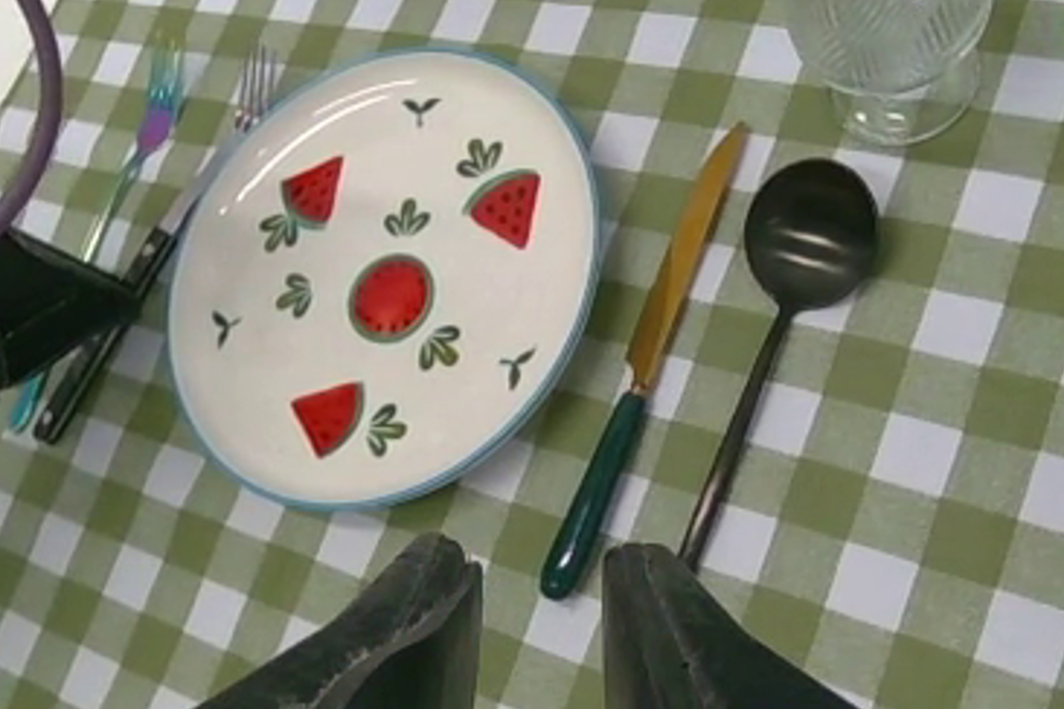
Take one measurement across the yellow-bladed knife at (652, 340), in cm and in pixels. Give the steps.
Real size ~ 19.3 cm
Endpoints: (555, 596), (733, 129)
Size in pixels = sqrt((733 - 555)**2 + (596 - 129)**2) = 500 px
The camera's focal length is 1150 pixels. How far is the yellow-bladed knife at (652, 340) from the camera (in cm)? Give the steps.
Depth = focal length * real size / size in pixels = 1150 * 19.3 / 500 = 44.4 cm
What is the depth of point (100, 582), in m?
0.506
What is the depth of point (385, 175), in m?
0.500
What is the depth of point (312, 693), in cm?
8.9
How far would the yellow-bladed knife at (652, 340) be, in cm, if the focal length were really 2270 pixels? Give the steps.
Depth = focal length * real size / size in pixels = 2270 * 19.3 / 500 = 87.6 cm
